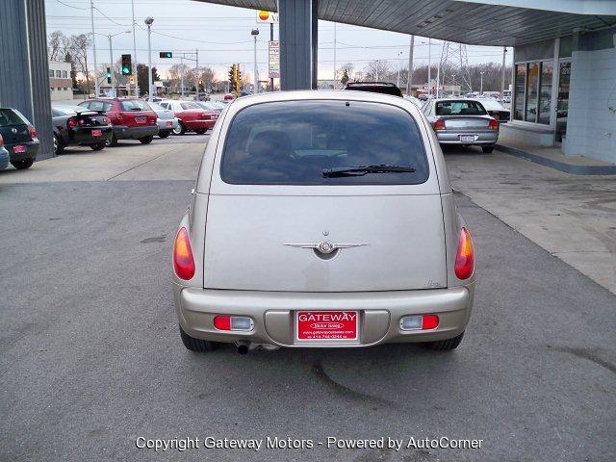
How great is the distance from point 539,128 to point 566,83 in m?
1.70

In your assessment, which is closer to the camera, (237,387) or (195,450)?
(195,450)

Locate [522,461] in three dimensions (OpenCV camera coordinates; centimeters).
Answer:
(103, 111, 305)

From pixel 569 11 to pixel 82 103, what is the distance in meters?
16.3

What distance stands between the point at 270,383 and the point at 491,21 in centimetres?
1421

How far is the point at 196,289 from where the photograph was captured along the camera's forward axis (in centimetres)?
362

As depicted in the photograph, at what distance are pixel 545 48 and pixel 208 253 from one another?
1853cm

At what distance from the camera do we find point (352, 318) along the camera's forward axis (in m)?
3.51

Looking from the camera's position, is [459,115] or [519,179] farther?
[459,115]

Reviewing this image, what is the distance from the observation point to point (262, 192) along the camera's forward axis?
3.66 meters

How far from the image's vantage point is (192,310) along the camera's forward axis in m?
3.59

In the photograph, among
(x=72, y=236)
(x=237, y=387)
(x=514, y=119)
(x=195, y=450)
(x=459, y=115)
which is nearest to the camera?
(x=195, y=450)

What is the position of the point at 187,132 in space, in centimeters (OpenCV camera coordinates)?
(-602, -492, 3169)

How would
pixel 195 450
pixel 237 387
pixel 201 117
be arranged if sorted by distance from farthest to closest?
pixel 201 117 → pixel 237 387 → pixel 195 450

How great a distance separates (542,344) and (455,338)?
79 centimetres

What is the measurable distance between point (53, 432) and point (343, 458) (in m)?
1.51

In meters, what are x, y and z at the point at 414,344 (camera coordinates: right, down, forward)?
(0.74, 0.79, 4.45)

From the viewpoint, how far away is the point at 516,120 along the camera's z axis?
22438 mm

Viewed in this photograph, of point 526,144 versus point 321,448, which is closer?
point 321,448

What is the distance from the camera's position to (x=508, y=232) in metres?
8.24

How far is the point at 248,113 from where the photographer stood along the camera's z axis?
4.02m

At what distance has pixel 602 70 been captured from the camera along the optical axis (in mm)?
14477

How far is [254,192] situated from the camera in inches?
144
